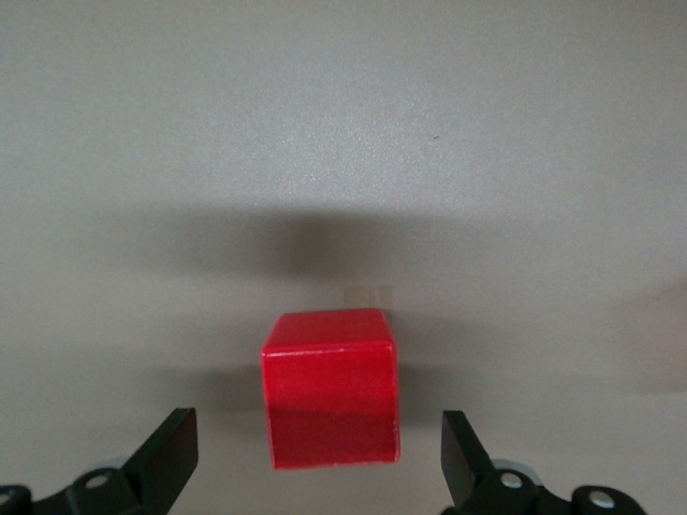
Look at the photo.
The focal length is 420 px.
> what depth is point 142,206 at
192 millimetres.
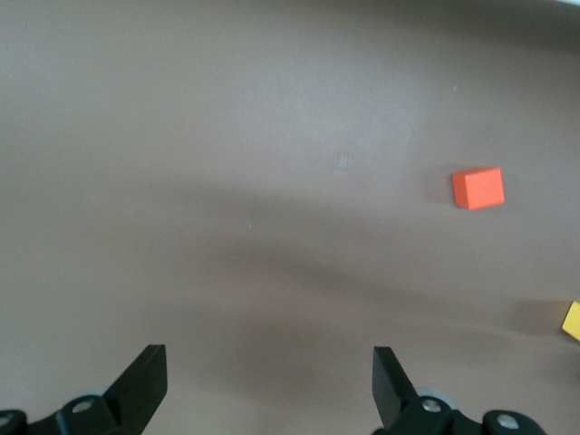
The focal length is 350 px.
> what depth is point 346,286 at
577 millimetres.
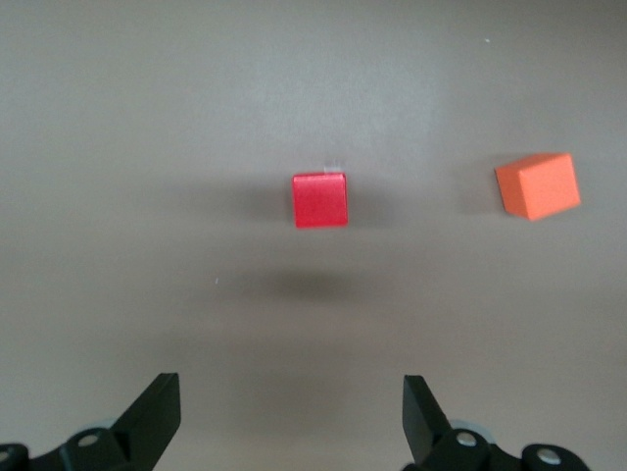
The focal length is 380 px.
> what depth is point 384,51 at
369 millimetres.
